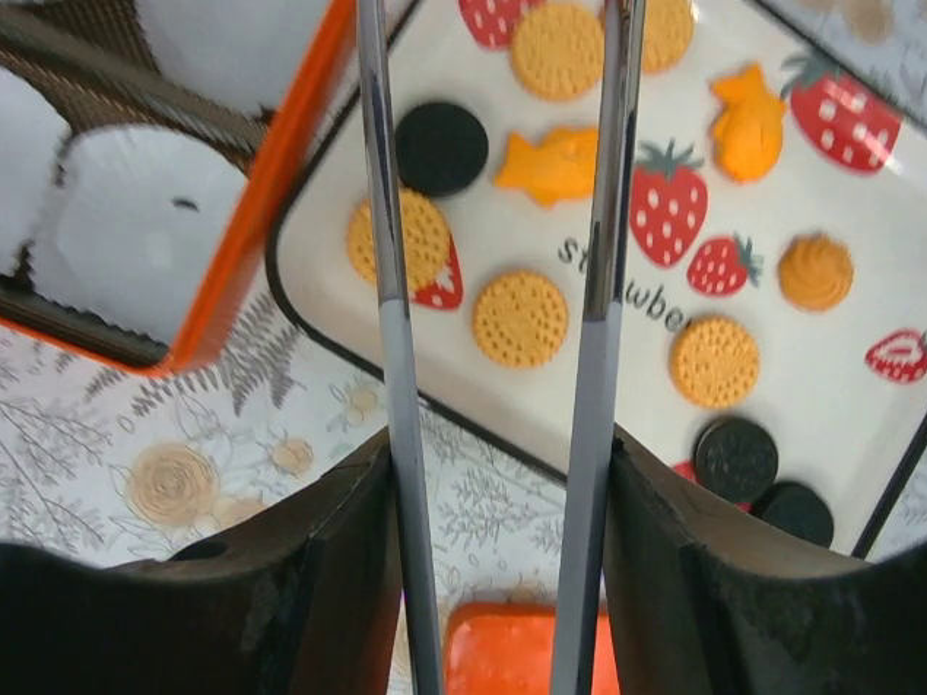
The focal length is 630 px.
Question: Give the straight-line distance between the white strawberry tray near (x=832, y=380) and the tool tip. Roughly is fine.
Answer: approx. 273 mm

